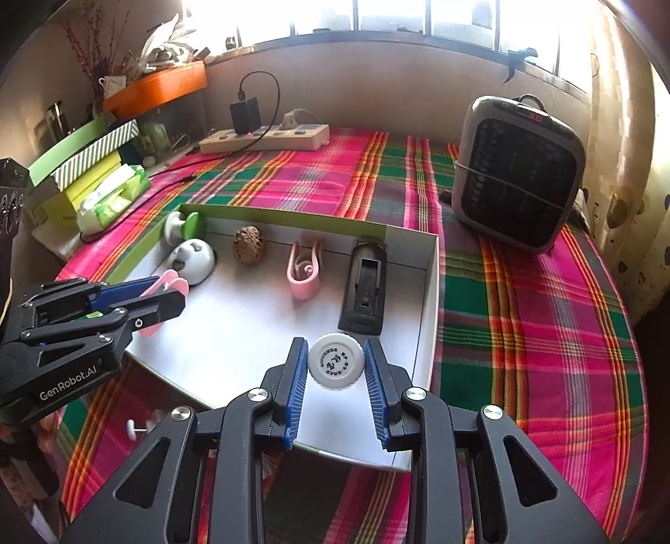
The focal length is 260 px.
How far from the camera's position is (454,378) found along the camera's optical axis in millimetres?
135

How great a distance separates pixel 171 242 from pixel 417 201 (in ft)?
0.833

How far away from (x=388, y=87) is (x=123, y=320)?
530 millimetres

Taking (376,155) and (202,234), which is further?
(376,155)

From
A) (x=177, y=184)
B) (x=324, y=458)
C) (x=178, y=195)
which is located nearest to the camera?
(x=324, y=458)

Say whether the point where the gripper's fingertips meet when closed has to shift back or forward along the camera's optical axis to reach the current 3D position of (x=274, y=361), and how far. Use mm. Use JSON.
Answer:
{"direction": "forward", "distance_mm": 19}

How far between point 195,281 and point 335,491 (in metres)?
0.177

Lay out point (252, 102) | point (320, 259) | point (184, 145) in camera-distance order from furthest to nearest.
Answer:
point (184, 145) → point (252, 102) → point (320, 259)

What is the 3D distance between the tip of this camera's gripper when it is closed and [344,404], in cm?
3.1

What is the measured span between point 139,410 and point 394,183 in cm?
33.1

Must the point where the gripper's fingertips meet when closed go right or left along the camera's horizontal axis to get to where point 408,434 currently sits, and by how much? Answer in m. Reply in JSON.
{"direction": "right", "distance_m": 0.021}

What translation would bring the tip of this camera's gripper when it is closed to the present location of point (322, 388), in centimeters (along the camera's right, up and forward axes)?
(-0.7, -2.4, 0.7)

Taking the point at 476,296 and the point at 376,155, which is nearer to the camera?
the point at 476,296

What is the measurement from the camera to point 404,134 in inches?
17.28

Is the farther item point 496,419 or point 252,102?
point 252,102

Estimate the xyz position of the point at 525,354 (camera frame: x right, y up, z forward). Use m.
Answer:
(0.134, -0.051, 0.138)

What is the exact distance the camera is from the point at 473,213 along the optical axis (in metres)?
0.205

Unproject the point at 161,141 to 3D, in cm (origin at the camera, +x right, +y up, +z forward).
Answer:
(-38.2, 31.0, 41.8)

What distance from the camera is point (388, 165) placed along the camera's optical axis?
322 millimetres

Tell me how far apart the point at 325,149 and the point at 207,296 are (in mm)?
303

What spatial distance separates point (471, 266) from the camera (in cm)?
19.3

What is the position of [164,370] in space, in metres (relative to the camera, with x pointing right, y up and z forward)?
(-0.116, -0.061, 0.142)

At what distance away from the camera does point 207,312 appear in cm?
17.3

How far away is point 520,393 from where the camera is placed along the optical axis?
0.121 meters

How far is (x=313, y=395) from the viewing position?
5.27 inches

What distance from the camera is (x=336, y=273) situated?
191 mm

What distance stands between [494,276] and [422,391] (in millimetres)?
155
